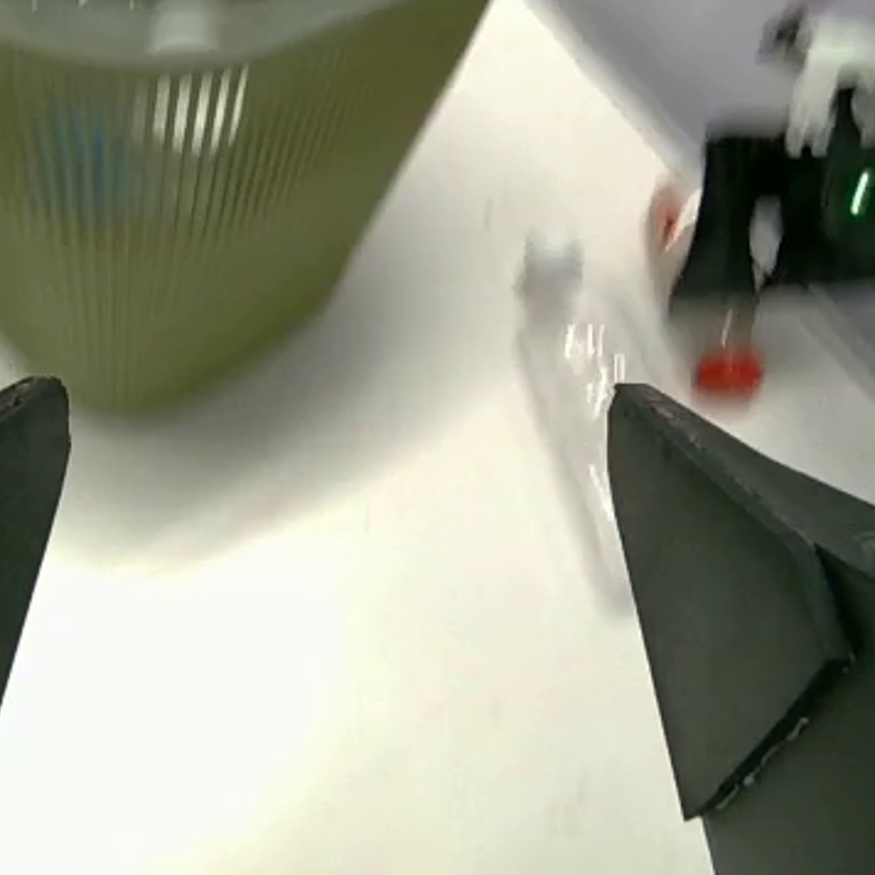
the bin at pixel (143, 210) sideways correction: left: 0.069 m
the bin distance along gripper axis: 0.139 m
